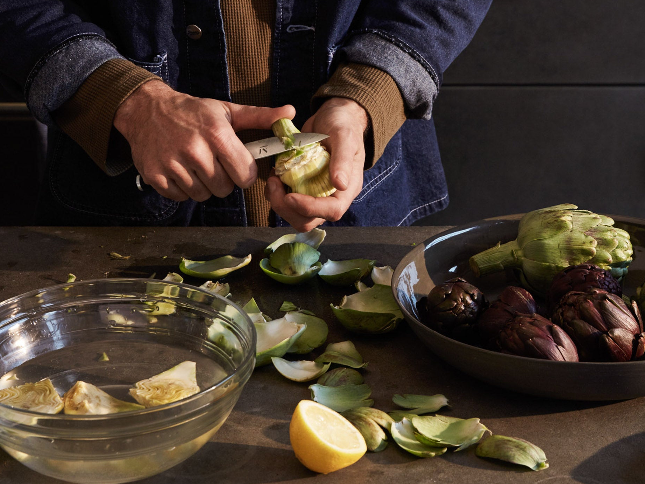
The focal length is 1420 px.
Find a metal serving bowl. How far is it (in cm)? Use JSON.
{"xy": [543, 371], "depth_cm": 118.8}
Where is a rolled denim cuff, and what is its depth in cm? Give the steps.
Location: (397, 67)
Edges: (353, 33), (434, 99)
Apparent size = √((434 − 353)² + (99 − 33)²) = 104 px
True size ≈ 12.2 cm
Distance from the camera = focal length × true size / apparent size = 1420 × 12.2 / 104 = 166.6 cm
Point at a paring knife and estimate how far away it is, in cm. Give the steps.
Location: (278, 144)
Edges: (248, 151), (328, 135)
Apparent size = √((328 − 248)² + (151 − 135)²) = 82 px
True size ≈ 8.5 cm
Distance from the camera = focal length × true size / apparent size = 1420 × 8.5 / 82 = 147.2 cm
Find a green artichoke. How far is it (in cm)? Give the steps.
Location: (557, 246)
Edges: (468, 262), (628, 235)
Apparent size = √((628 − 468)² + (262 − 235)²) = 162 px
True size ≈ 15.3 cm
Distance from the camera = focal length × true size / apparent size = 1420 × 15.3 / 162 = 134.1 cm
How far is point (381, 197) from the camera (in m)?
1.836
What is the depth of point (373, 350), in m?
1.321
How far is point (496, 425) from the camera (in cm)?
120.8
